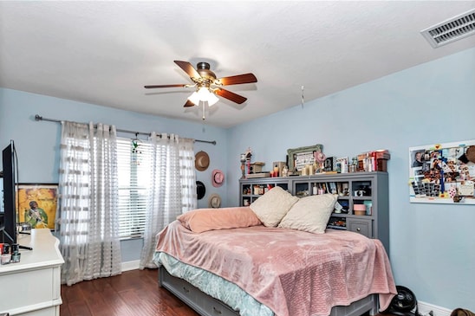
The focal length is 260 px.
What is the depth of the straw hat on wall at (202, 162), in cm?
503.5
